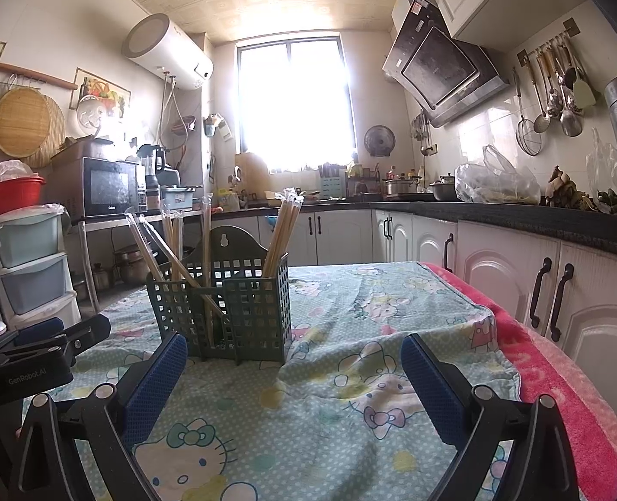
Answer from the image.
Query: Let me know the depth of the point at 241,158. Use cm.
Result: 236.1 cm
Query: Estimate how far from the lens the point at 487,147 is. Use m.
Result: 0.561 m
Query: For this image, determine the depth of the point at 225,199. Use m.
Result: 2.303 m
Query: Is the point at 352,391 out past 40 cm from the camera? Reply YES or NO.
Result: NO
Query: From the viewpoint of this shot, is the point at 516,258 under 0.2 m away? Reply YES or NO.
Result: NO
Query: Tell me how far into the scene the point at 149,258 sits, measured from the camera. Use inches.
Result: 11.7 in
